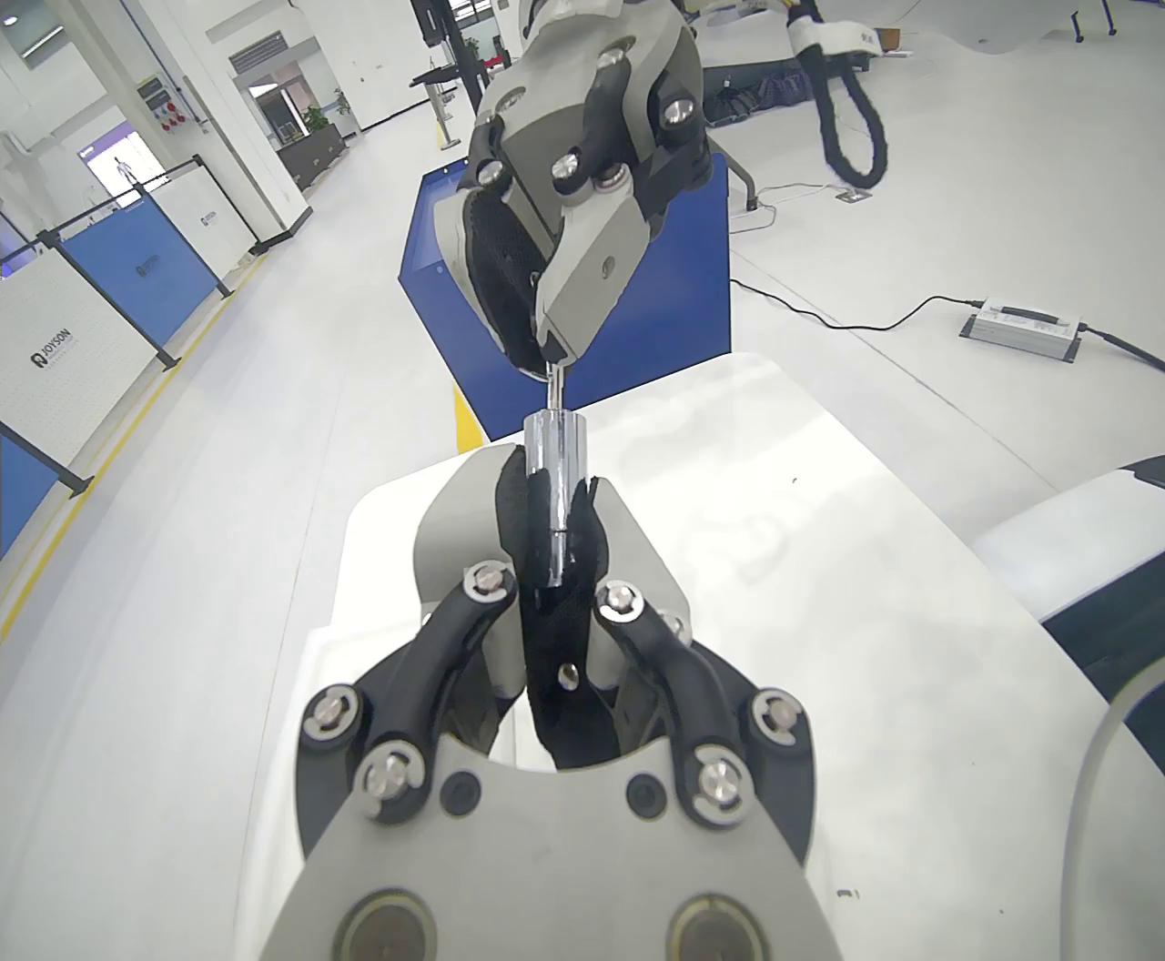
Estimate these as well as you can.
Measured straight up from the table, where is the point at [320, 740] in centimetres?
30.5

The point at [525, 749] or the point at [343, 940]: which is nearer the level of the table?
point at [525, 749]

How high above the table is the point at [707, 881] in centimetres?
29.7

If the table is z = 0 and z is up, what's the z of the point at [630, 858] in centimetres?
30.1

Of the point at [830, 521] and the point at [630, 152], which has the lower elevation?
point at [830, 521]

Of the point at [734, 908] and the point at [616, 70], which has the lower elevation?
point at [734, 908]

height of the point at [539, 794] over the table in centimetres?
30.2

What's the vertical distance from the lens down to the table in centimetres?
37.0

